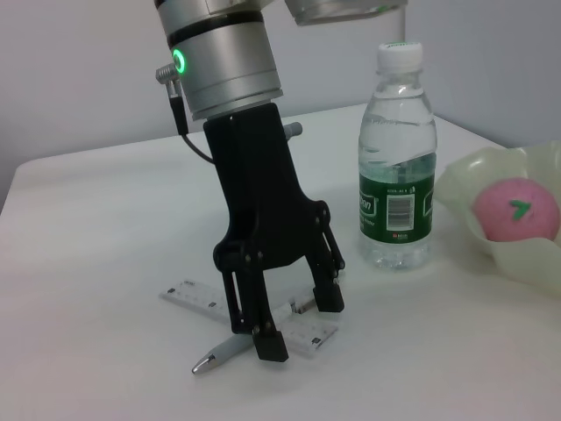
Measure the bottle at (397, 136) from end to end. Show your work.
Real size ≈ 17.6 cm
Endpoints: (397, 43), (397, 268)
Size in pixels = 268 − 43 = 225 px
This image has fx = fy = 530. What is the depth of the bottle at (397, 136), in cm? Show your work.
Depth = focal length × real size / size in pixels = 530 × 17.6 / 225 = 41.5 cm
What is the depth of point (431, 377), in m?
0.333
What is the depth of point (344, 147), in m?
0.707
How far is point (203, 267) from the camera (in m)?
0.466
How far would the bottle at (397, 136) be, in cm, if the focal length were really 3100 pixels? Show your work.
Depth = focal length × real size / size in pixels = 3100 × 17.6 / 225 = 242.5 cm
